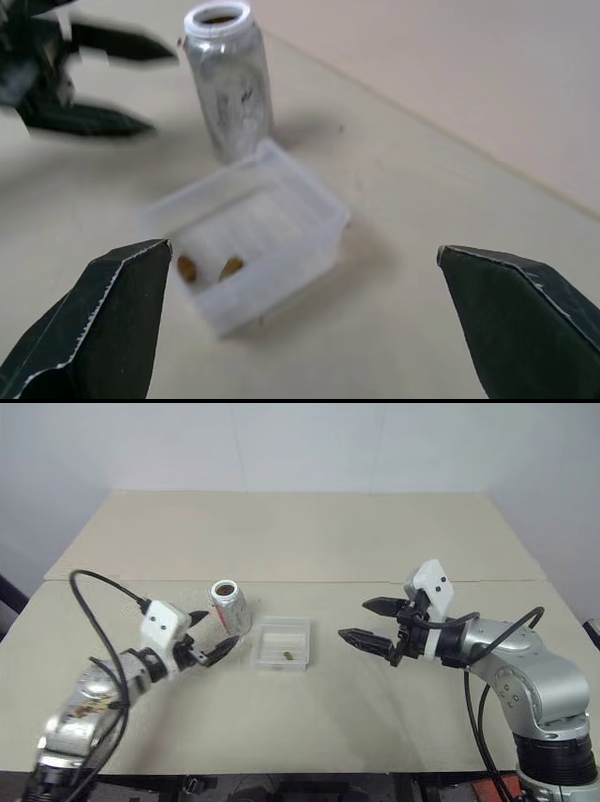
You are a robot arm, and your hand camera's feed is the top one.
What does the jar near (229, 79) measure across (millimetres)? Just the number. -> 52
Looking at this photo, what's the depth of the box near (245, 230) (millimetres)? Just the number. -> 288
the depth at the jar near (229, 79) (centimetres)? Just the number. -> 29.7
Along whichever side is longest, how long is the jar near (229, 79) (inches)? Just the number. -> 4.3
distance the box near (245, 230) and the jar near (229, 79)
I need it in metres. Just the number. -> 0.103
